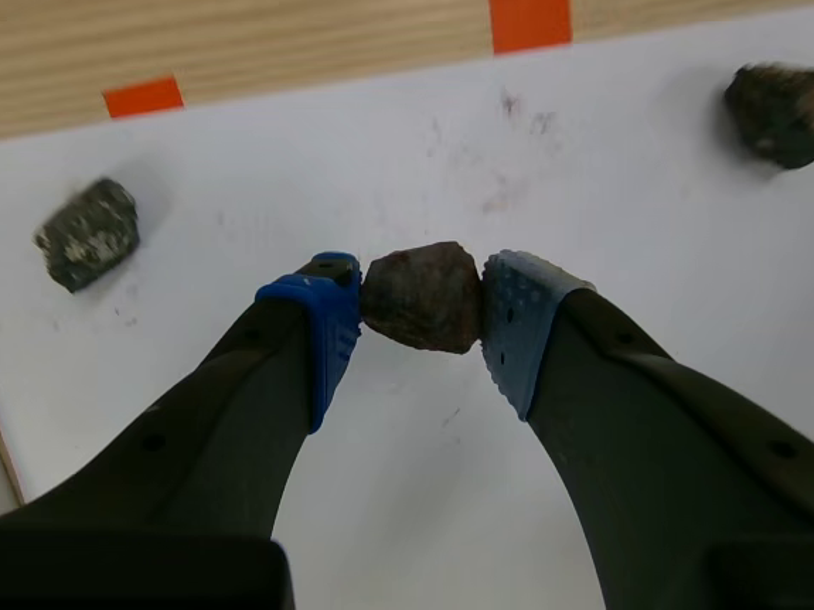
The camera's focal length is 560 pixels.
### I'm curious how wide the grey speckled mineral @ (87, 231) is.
20 mm

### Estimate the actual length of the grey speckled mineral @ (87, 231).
28 mm

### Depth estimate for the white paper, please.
151 mm

